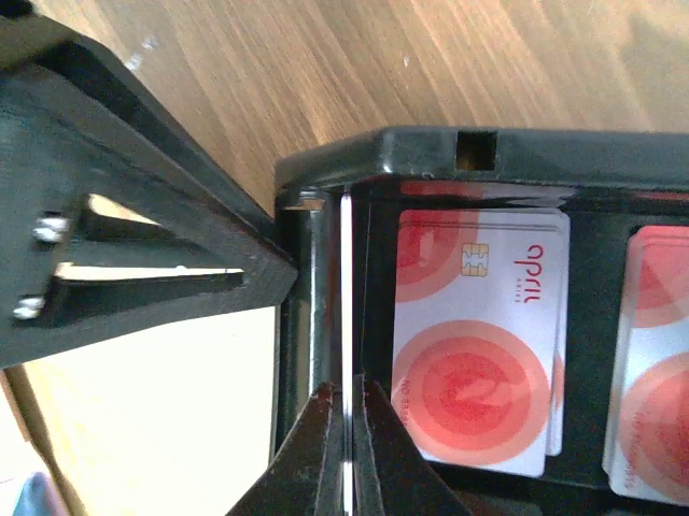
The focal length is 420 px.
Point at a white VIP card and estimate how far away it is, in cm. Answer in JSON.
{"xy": [479, 303], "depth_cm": 14.4}
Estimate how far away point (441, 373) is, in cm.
14.9
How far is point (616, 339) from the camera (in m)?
0.138
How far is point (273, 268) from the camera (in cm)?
11.8
